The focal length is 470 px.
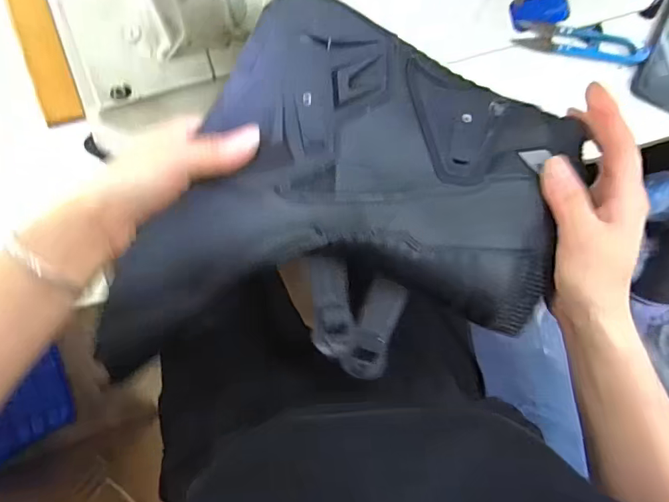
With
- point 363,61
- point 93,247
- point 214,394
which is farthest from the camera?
point 214,394

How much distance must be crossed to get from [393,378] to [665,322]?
71.0 centimetres

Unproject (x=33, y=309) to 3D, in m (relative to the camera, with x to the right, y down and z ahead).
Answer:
(-0.192, 0.037, 0.280)

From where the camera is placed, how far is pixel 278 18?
1.015 feet

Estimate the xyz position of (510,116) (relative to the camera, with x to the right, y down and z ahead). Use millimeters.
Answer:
(121, -93, 340)

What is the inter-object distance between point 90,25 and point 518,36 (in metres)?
0.366

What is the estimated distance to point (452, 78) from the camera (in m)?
0.343

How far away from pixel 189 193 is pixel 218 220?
0.026 metres

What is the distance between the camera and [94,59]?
37.6 cm

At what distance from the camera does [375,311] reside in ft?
1.259

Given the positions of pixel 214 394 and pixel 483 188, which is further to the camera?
pixel 214 394

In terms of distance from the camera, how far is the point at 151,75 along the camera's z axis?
0.388m

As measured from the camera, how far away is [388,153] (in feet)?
1.077

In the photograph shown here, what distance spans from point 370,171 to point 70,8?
0.284 meters

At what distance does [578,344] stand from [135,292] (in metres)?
0.311

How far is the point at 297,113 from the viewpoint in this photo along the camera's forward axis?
313 mm

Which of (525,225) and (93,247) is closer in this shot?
(93,247)

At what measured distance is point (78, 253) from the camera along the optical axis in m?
0.286

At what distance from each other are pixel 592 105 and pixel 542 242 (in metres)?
0.095

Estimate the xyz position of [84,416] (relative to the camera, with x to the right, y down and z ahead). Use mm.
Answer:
(-625, 413, 1097)

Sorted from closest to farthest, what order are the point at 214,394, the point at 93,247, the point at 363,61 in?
1. the point at 93,247
2. the point at 363,61
3. the point at 214,394

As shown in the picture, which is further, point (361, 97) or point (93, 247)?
point (361, 97)

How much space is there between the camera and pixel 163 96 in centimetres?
39.0
